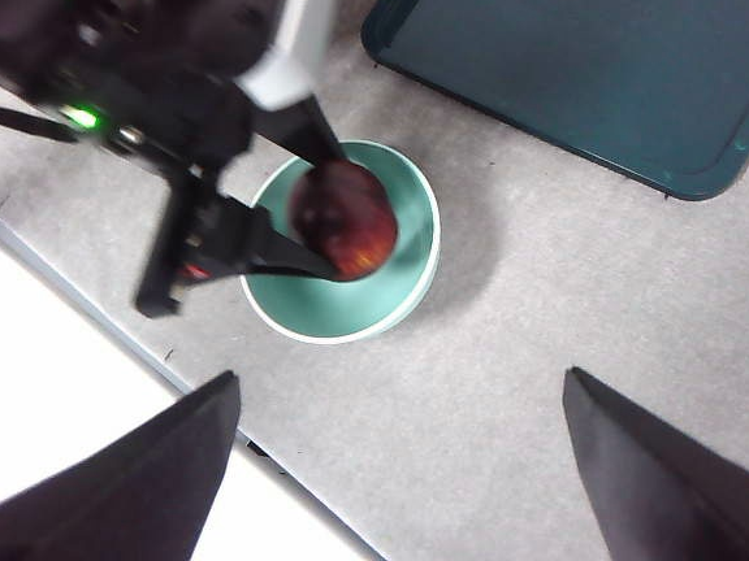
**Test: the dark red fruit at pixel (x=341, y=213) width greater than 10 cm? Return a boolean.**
False

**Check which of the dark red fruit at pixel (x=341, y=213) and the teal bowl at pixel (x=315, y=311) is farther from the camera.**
The teal bowl.

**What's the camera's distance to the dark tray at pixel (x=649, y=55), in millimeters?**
363 mm.

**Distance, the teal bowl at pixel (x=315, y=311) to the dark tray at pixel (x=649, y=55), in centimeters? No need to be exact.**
26 cm.

